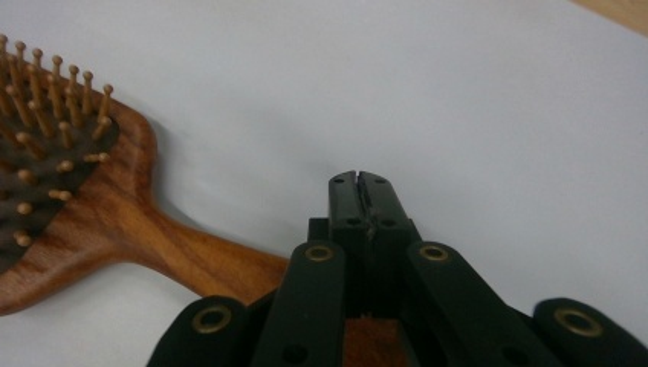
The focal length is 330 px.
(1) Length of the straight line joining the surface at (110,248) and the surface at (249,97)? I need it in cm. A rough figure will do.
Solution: around 9 centimeters
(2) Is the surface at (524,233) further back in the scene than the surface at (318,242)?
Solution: yes
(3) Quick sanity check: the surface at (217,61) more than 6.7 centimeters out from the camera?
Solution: yes
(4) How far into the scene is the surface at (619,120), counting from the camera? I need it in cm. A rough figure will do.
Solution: around 18 centimeters
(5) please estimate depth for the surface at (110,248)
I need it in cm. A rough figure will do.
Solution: around 11 centimeters
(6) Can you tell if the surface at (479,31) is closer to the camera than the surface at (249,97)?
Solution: no
